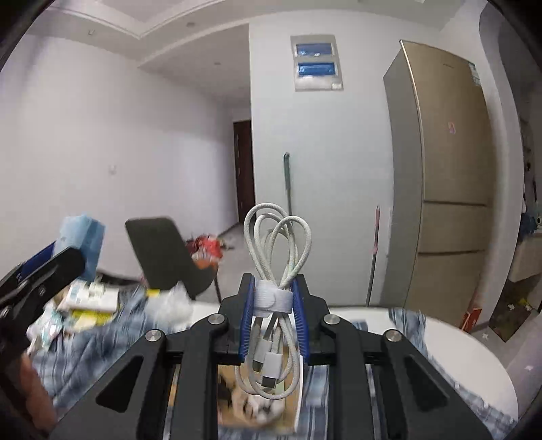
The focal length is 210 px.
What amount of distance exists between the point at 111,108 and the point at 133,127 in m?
0.359

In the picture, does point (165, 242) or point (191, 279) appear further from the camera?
point (191, 279)

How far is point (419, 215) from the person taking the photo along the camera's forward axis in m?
0.800

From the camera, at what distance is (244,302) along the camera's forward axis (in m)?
0.092

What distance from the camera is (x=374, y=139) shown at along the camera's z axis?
1155 millimetres

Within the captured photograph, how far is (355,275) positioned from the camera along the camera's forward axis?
1.402 meters

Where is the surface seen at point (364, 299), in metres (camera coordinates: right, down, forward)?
(0.730, 0.568, 1.424)

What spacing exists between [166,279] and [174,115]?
7.147 feet

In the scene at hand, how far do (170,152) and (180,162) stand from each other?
0.242m

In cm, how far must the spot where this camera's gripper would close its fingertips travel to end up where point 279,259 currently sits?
139.6

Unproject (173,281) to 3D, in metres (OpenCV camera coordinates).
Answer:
(-0.528, 0.307, 1.031)

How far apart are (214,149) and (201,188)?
2.668 feet

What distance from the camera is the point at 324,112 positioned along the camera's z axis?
1.191 meters

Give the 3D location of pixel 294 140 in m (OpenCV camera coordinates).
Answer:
(0.162, -0.566, 1.289)

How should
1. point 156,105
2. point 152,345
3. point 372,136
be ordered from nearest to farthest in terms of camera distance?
point 152,345 → point 372,136 → point 156,105

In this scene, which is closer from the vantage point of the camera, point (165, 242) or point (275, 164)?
point (165, 242)

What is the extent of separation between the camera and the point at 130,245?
1.692 m

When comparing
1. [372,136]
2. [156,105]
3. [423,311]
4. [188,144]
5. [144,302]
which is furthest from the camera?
[188,144]

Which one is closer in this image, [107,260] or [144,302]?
[144,302]

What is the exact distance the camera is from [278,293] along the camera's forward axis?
4.29 inches

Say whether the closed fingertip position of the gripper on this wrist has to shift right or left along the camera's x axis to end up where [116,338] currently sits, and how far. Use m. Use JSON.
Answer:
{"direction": "left", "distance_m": 0.324}

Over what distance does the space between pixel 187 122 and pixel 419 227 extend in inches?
114.33

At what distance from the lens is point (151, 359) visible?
0.052m

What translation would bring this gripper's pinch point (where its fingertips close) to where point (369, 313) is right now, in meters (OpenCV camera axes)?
(0.256, 0.190, 0.332)

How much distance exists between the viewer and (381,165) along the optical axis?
1186 mm

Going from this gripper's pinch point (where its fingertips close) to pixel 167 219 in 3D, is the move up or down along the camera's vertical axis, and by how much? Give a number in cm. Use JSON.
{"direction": "up", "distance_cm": 6.7}

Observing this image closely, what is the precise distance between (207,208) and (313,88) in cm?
248.2
